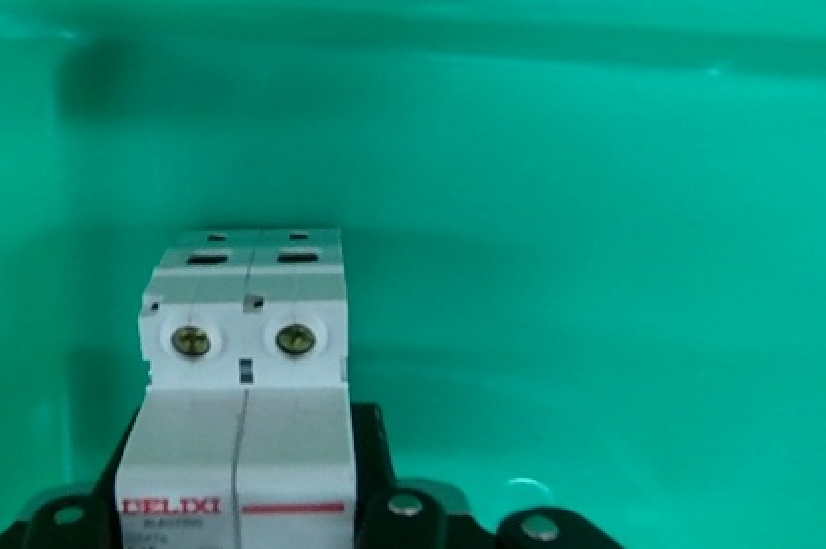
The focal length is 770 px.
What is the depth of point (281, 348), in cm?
13.2
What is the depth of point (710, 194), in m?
0.159
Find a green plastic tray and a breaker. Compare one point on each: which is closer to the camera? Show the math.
Green plastic tray: at (625, 174), depth: about 16.0 cm
Breaker: at (234, 484), depth: about 11.2 cm
Comparison: 11.2 < 16.0
Closer: breaker
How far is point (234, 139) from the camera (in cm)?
16.4
